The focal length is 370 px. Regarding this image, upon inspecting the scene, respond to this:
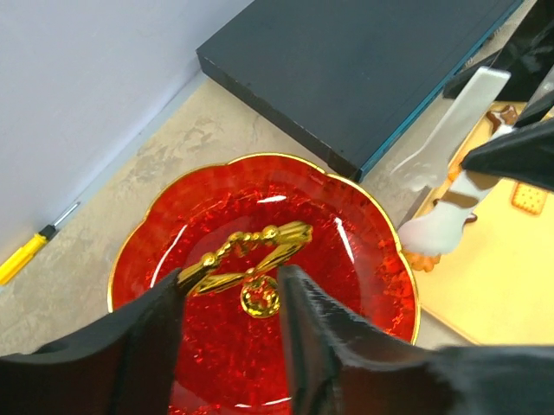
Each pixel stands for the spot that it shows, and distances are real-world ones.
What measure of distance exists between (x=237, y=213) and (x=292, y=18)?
41.2 cm

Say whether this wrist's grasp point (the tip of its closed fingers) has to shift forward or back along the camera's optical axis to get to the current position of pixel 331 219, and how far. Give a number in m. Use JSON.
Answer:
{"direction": "forward", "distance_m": 0.066}

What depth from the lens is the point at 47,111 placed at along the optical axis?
40.5 centimetres

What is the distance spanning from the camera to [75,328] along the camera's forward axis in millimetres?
423

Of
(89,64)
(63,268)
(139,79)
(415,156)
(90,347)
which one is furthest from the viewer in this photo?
(139,79)

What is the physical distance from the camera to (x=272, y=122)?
51.0cm

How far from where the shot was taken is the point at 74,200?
1.618 feet

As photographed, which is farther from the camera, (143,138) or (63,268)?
(143,138)

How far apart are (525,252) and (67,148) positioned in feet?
1.836

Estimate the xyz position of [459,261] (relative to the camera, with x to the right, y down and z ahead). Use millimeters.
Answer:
(207, 62, 434)

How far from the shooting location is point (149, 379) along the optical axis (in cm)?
8.6

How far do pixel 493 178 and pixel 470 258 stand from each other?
240mm

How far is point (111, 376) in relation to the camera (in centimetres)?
6.3

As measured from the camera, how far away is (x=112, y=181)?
49.2 cm

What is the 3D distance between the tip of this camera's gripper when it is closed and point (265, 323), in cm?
6.5

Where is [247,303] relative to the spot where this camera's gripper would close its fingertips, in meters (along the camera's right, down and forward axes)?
(0.000, 0.025, 0.053)

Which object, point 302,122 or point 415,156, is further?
point 302,122

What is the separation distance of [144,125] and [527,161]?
0.469 m

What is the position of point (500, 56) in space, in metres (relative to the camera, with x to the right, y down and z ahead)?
(0.138, -0.094, 0.237)

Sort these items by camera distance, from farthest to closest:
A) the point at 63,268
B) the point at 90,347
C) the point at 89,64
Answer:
the point at 63,268 → the point at 89,64 → the point at 90,347

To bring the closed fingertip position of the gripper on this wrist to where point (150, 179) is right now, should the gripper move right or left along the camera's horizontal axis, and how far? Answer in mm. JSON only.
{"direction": "left", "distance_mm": 155}

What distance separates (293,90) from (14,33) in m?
0.307

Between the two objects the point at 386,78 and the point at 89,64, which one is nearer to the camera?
the point at 89,64

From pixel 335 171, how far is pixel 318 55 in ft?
0.521

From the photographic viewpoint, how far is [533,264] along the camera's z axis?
43.0 cm

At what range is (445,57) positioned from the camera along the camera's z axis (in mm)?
492

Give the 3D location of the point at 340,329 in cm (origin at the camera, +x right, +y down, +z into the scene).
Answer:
(1.4, 2.7, 8.4)
